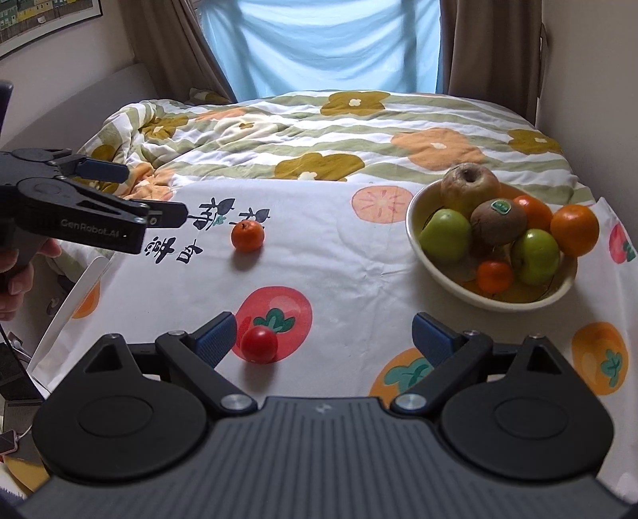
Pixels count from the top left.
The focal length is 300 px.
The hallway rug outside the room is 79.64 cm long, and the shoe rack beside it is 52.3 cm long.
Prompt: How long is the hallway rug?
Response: The hallway rug is 79.64 cm long.

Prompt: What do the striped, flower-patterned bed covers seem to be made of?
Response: Fabric

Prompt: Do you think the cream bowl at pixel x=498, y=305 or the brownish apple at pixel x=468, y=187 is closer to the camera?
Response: cream bowl

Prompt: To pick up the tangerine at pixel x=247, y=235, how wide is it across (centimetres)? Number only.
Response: 3.8

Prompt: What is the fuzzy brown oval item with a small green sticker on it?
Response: A kiwi

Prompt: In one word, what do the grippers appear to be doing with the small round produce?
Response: Grasping

